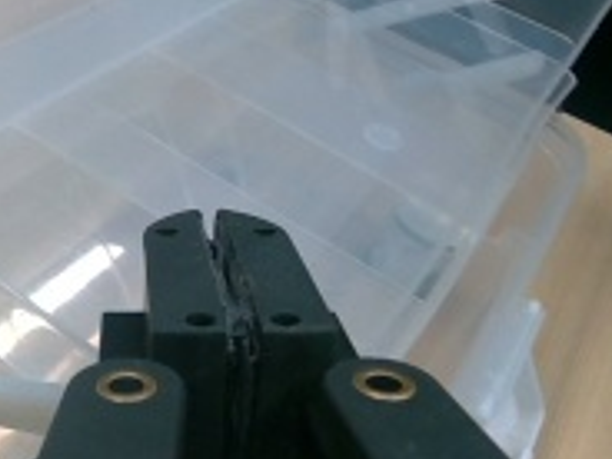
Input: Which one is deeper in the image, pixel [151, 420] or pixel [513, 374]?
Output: pixel [513, 374]
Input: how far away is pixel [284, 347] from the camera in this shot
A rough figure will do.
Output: 8 centimeters
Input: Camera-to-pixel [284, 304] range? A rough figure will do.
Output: 9 centimeters
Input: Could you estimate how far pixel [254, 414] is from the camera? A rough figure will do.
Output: 9 centimeters
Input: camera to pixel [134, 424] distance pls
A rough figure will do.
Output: 7 centimeters
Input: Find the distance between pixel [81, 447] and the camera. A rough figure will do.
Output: 6 centimeters
